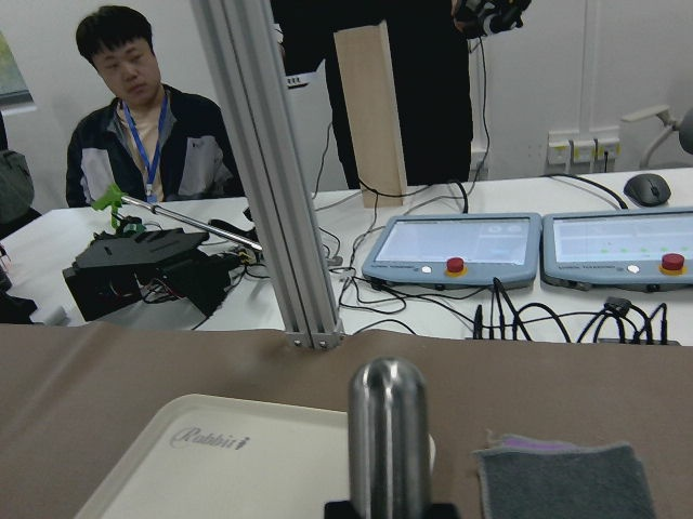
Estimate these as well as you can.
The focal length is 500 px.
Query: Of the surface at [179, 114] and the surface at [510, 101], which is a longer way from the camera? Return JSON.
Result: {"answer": "surface at [510, 101]"}
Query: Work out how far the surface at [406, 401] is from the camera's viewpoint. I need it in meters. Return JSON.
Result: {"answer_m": 0.12}
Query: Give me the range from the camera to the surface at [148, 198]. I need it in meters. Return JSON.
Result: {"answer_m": 1.56}
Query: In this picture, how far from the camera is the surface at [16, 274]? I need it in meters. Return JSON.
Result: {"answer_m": 1.23}
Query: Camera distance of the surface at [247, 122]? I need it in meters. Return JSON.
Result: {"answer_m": 0.47}
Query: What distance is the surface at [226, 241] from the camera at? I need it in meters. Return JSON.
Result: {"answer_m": 1.10}
